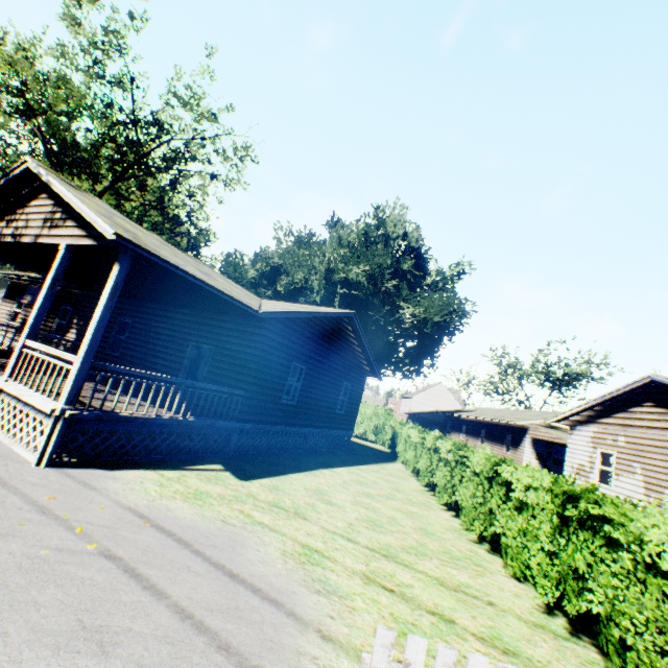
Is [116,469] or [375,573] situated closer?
[375,573]

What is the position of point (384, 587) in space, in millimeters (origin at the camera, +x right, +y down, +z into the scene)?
(794, 3970, 5238)

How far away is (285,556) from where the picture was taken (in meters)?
5.34

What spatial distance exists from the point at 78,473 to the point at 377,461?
14.1 meters

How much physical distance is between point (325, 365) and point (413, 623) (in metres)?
11.1

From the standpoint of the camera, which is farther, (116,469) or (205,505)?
(116,469)

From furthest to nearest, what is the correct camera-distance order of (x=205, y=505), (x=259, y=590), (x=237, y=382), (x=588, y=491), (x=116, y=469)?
(x=237, y=382)
(x=116, y=469)
(x=205, y=505)
(x=588, y=491)
(x=259, y=590)

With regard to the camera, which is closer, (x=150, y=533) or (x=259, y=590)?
(x=259, y=590)

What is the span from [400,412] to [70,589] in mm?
75816

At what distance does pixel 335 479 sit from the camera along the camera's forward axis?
37.3ft

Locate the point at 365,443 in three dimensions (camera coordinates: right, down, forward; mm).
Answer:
(2439, 8358, 25594)

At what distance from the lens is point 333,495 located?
947cm

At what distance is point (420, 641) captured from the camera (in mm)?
2098

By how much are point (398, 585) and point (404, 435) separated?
48.0ft

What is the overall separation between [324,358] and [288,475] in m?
5.83

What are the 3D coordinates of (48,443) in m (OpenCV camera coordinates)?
(-5.37, 2.05, 6.28)

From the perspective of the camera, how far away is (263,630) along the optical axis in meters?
3.64

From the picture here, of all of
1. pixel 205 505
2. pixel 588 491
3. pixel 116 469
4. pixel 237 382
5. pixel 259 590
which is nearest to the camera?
pixel 259 590

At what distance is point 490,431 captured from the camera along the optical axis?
31688mm

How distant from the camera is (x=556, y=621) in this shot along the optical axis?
563cm

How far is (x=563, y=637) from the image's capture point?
204 inches

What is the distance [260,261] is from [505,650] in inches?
1439

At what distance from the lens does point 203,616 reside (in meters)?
3.62
